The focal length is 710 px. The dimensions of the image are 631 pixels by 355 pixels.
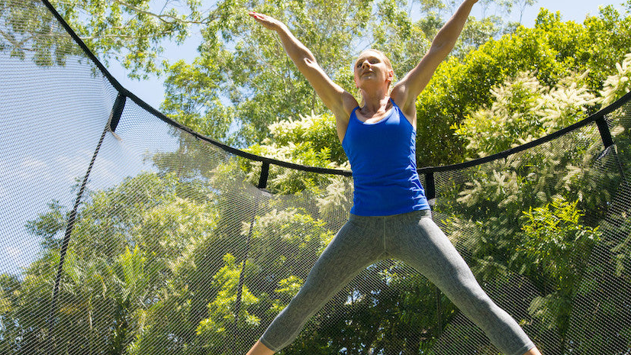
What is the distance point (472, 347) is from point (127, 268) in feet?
5.15

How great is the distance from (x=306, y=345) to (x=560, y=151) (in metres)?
1.46

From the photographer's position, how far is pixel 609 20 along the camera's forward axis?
7.93 metres

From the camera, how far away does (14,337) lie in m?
2.21

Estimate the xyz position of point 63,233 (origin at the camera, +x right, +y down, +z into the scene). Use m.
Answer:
(-0.90, 0.20, 2.45)

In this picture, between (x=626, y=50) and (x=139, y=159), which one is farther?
(x=626, y=50)

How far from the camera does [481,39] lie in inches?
681

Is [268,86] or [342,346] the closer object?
[342,346]

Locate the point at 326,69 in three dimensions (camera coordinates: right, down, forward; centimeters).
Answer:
(19, -216, 1469)

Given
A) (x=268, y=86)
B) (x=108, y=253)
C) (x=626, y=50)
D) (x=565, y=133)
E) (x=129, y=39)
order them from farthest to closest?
(x=268, y=86) > (x=129, y=39) > (x=626, y=50) > (x=565, y=133) > (x=108, y=253)

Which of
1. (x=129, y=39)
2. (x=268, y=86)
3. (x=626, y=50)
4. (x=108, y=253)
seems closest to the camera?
(x=108, y=253)

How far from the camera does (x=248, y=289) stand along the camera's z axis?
3368mm

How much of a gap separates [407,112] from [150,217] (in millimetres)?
1235

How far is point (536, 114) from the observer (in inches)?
192

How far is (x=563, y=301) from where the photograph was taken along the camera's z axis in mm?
3091

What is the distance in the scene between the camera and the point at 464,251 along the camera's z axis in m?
3.36

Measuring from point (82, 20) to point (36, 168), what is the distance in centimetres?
683

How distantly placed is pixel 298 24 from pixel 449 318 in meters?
11.4

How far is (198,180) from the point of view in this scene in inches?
128

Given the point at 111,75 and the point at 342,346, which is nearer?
the point at 111,75

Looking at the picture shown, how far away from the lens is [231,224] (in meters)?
3.38

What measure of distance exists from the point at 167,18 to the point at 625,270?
23.6ft

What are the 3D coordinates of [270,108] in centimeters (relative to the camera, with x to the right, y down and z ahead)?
(-91, -135, 1425)
